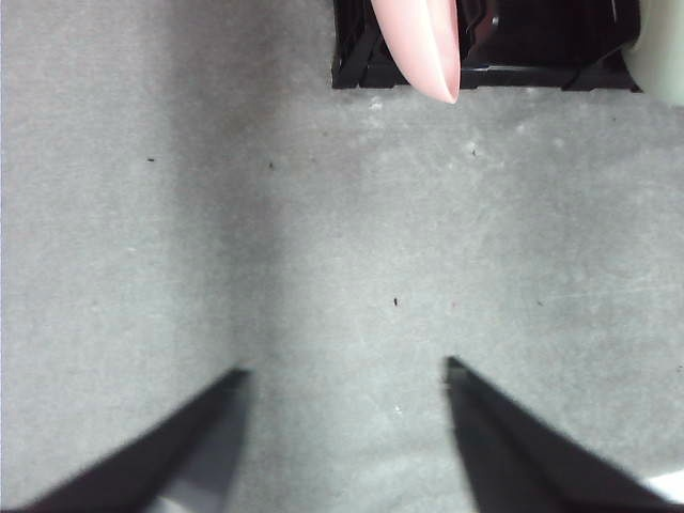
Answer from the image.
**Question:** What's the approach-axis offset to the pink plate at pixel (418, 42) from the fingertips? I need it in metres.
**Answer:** 0.126 metres

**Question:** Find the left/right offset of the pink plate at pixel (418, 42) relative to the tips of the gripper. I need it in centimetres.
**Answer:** 2.9 centimetres right

